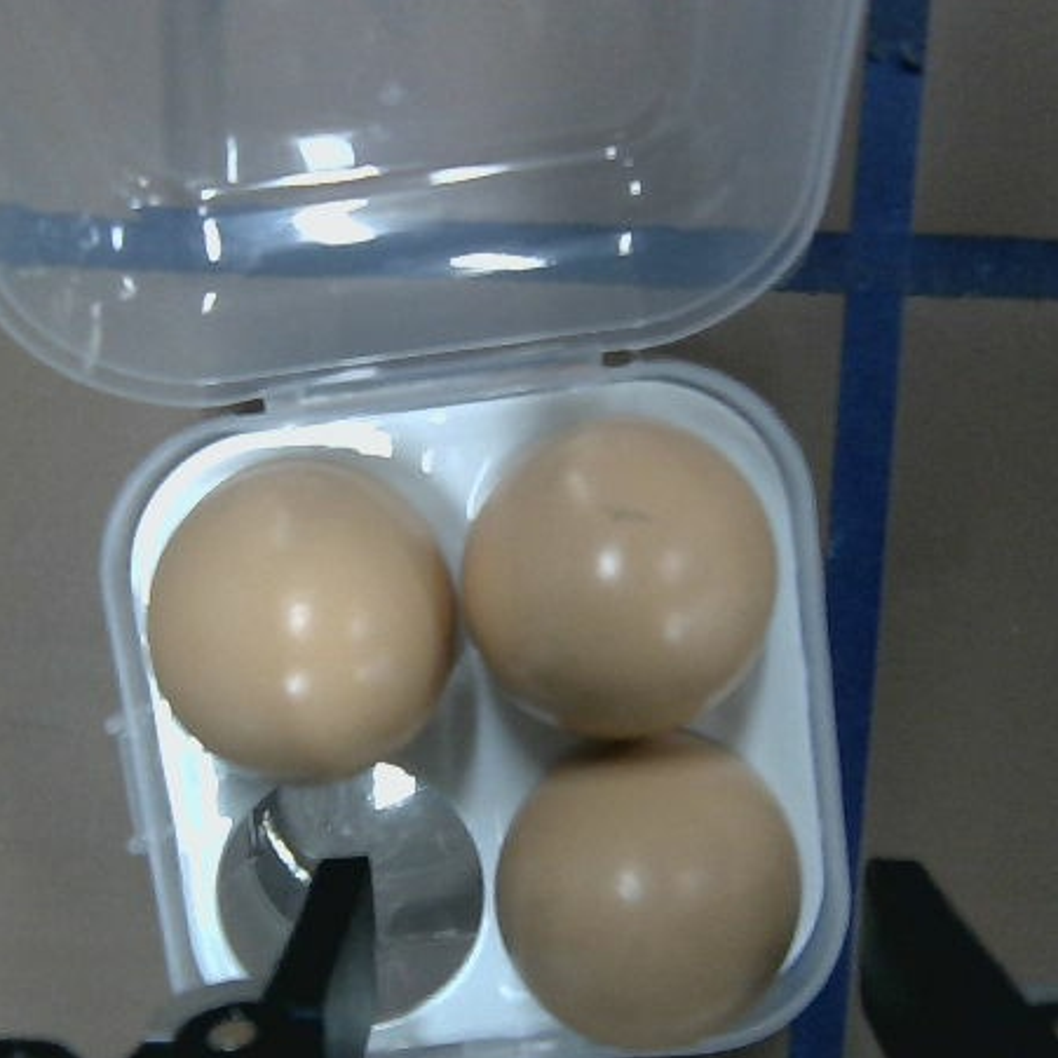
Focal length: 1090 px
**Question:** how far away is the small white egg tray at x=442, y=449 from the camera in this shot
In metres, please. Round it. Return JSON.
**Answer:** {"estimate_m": 0.15}

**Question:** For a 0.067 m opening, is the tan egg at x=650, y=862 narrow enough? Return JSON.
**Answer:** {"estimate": true}

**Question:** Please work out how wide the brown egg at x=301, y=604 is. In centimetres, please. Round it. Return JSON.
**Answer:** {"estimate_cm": 4}

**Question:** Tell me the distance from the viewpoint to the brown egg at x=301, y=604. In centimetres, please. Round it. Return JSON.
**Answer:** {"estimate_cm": 13}

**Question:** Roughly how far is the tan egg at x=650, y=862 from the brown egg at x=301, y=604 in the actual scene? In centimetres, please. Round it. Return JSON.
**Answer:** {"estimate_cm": 5}

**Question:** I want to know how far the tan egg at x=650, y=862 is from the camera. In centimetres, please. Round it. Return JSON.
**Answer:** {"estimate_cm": 14}

